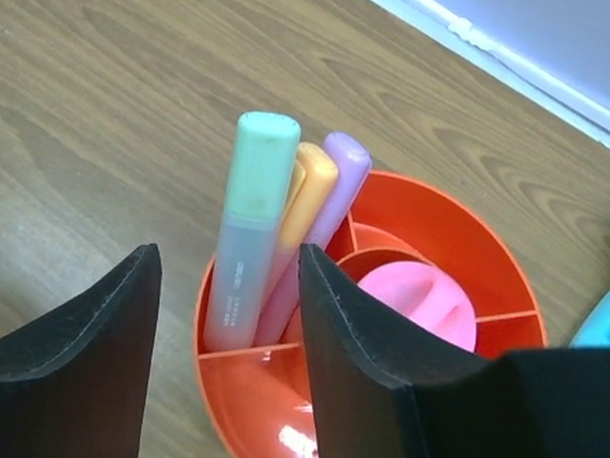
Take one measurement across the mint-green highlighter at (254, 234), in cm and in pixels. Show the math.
Real size ≈ 2.3 cm
Edges: (220, 228), (275, 238)
Size in pixels = √((275 - 220)² + (238 - 228)²) = 56 px
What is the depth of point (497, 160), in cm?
36.8
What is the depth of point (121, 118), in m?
0.36
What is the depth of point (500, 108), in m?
0.38
